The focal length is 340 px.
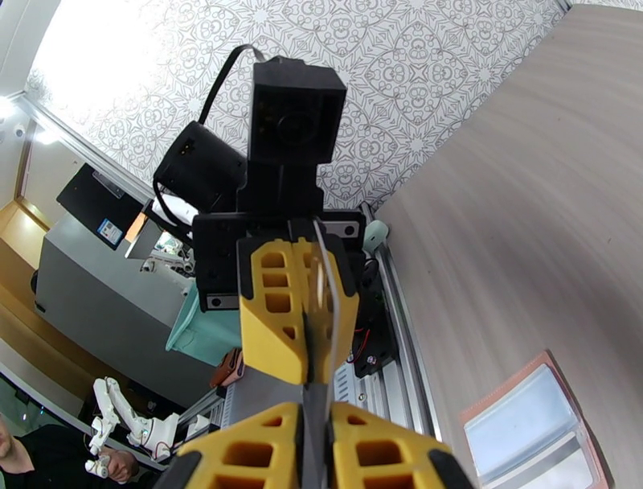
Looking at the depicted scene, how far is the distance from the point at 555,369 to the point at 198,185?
32.5cm

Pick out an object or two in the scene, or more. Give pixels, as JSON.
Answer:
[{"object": "card", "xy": [327, 306]}]

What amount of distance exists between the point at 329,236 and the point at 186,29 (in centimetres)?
62.7

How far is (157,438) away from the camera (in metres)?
0.716

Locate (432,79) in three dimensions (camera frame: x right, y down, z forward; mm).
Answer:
(231, -348, 600)

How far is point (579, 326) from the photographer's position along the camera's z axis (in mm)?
220

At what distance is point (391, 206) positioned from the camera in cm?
63.4

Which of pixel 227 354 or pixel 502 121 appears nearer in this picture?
pixel 502 121

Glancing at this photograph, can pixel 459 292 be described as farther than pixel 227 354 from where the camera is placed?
No

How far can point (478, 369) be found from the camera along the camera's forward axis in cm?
29.3

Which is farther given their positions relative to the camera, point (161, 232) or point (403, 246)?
point (161, 232)

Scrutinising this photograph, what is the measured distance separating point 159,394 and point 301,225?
2.426 metres

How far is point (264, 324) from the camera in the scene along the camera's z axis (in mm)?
126

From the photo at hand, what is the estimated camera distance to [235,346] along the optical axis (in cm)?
80.9

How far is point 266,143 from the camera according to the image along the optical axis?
0.154 m

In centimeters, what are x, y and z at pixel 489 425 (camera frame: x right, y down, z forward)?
(14.9, 15.5, 23.6)

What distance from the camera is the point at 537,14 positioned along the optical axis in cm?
48.1

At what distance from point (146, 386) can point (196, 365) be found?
1.780 feet
